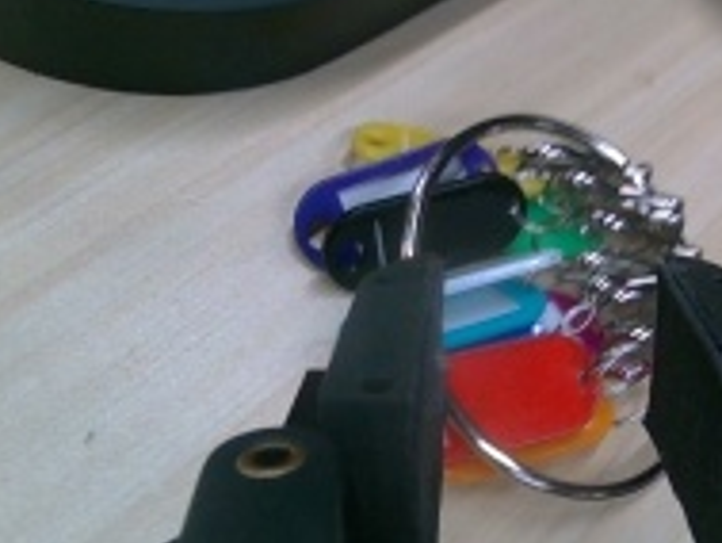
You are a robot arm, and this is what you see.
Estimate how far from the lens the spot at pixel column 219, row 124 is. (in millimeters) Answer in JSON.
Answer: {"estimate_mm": 196}
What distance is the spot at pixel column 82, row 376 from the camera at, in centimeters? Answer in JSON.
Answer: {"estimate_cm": 16.7}
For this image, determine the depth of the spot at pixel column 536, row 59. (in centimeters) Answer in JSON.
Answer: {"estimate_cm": 22.6}
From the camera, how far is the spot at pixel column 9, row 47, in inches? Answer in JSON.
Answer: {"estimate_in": 7.3}
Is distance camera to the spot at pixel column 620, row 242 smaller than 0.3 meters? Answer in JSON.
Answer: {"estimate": true}
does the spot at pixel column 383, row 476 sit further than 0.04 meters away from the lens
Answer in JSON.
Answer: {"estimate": true}
